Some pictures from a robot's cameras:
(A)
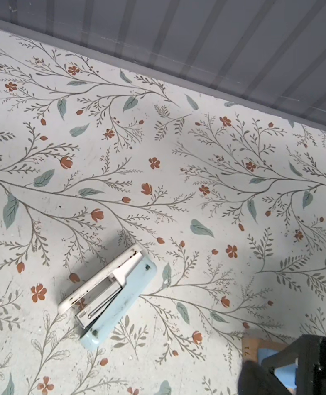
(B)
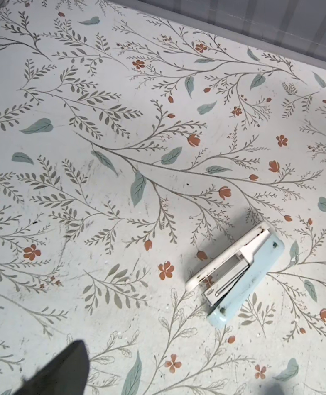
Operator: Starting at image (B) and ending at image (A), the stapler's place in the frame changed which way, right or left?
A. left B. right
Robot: A.
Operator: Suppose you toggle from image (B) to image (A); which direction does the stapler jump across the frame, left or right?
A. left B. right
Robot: A.
